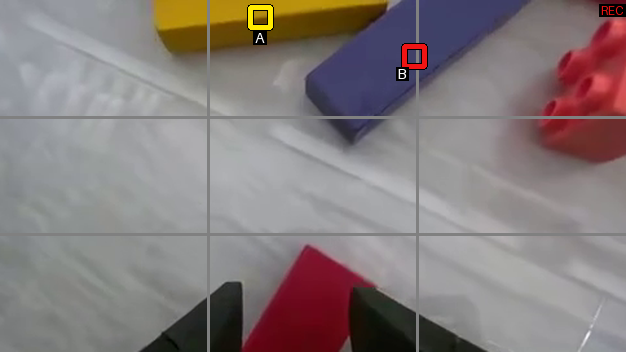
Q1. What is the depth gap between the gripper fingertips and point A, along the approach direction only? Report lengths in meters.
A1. Around 0.053 m.

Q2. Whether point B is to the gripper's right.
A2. Yes.

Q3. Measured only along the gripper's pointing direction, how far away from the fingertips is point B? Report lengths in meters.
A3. Around 0.043 m.

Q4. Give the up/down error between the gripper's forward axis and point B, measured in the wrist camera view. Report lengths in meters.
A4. Up: 0.061 m.

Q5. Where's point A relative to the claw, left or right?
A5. Left.

